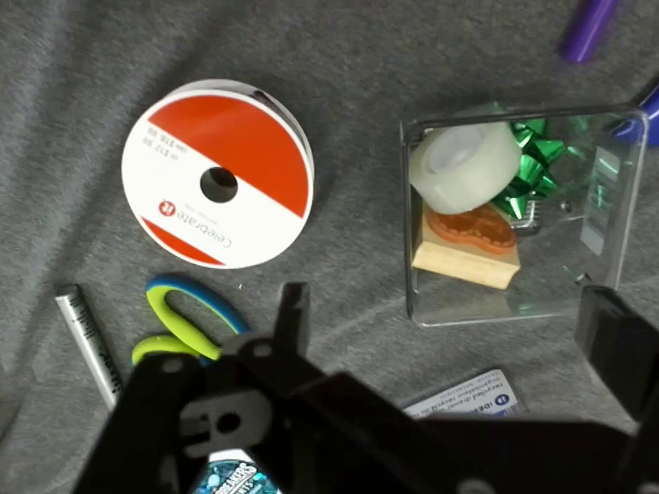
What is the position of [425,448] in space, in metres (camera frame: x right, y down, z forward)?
(0.015, 0.031, 0.076)

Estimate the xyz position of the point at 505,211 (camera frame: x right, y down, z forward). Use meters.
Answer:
(0.097, -0.019, 0.273)

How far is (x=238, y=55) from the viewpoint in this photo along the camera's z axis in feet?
0.864

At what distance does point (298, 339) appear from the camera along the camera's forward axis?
0.411 ft

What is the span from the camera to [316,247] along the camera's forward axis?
0.315 m

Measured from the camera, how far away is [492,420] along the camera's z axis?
9.5 cm

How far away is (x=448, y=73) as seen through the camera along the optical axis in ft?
0.880

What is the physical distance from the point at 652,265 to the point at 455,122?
193mm

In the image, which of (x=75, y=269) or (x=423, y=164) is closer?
(x=423, y=164)

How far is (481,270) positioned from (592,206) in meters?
0.068

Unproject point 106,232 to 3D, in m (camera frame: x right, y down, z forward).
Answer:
(-0.133, -0.009, 0.309)

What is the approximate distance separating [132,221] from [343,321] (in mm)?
146

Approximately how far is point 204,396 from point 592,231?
0.222 m

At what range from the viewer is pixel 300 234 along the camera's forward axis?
1.019ft

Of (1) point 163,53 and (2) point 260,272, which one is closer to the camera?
(1) point 163,53

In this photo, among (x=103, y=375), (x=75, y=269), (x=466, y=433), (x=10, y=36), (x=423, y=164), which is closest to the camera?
(x=466, y=433)

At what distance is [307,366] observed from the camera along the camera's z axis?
0.109 m

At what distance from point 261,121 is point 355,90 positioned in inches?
2.17

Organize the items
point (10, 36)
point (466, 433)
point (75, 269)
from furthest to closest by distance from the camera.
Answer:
1. point (75, 269)
2. point (10, 36)
3. point (466, 433)

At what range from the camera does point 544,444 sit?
8.7 centimetres

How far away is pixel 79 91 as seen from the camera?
271 mm
